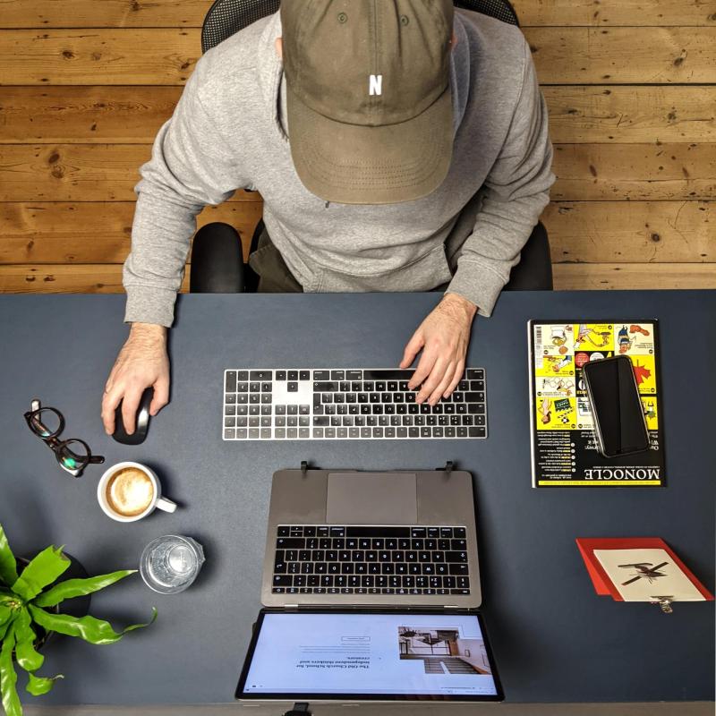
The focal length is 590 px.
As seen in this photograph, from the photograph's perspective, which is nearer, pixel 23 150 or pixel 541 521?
pixel 541 521

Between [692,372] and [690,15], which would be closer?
[692,372]

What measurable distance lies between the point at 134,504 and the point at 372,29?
811 millimetres

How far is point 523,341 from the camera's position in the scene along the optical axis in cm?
108

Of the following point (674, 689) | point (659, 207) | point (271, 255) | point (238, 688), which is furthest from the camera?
point (659, 207)

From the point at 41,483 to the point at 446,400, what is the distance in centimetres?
73

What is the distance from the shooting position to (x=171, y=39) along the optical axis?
1.98 m

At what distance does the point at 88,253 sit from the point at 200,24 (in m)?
0.86

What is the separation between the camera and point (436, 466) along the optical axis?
1.03m

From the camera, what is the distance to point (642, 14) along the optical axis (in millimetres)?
1960

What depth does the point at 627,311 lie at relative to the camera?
109 cm

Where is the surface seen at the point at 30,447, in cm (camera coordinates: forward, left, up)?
(105, 58, -16)

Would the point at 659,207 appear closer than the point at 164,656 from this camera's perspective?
No

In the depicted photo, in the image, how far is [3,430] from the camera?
3.46 feet

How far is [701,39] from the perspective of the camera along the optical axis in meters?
1.95

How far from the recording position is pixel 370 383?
3.48ft

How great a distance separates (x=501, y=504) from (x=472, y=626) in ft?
0.73

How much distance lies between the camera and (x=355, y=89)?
2.38ft

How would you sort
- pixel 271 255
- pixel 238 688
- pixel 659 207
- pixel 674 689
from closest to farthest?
pixel 238 688 < pixel 674 689 < pixel 271 255 < pixel 659 207

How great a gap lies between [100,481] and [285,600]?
36 centimetres

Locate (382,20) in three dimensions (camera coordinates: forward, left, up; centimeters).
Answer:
(70, -3, 40)

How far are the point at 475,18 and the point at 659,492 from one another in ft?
2.86

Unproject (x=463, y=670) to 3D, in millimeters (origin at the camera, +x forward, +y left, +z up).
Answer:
(809, -145, -430)
